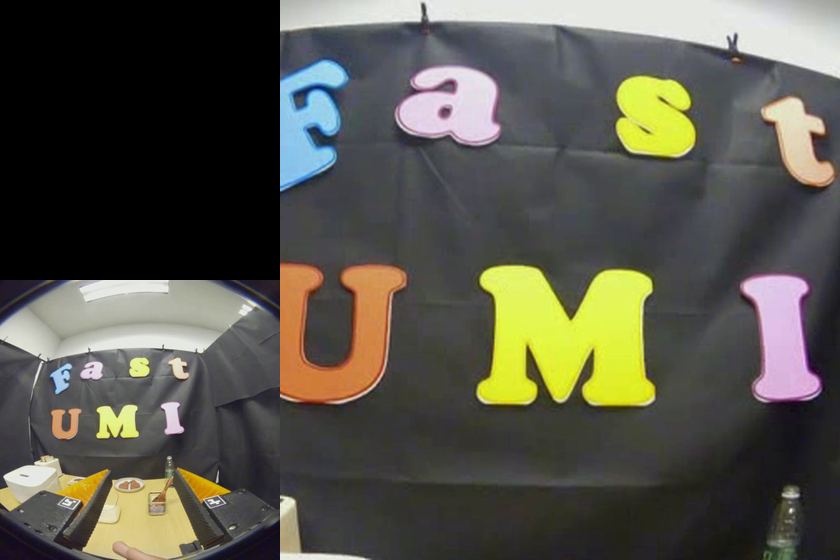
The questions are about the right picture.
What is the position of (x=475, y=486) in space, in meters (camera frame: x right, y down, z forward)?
(-0.148, 0.434, 0.907)

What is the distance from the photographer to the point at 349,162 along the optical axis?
3.375 ft

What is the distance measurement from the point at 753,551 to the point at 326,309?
1.061m

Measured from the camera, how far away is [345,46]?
1094mm

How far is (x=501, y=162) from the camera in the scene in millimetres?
1088

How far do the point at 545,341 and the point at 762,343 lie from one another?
45.9 centimetres

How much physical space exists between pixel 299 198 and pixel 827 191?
1.206 metres

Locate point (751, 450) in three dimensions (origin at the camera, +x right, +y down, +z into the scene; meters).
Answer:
(0.414, 0.379, 1.004)

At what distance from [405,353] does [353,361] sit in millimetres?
101

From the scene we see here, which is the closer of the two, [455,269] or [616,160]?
[455,269]

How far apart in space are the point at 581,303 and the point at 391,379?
0.405 m

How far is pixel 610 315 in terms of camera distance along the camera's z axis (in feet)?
3.450

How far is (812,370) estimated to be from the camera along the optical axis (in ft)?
3.459

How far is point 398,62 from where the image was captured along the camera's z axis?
43.56 inches

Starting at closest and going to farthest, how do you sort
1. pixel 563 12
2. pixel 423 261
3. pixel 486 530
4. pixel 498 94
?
pixel 486 530 → pixel 423 261 → pixel 498 94 → pixel 563 12

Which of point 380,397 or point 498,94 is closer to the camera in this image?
point 380,397

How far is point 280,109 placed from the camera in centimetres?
102.8

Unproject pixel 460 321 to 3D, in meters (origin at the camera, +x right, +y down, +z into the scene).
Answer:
(-0.189, 0.089, 0.995)

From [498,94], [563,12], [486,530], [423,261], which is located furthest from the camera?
[563,12]

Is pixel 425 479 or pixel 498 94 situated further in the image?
pixel 498 94

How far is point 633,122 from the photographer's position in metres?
1.159

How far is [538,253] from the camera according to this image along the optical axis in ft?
3.485

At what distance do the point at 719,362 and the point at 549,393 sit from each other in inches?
13.99
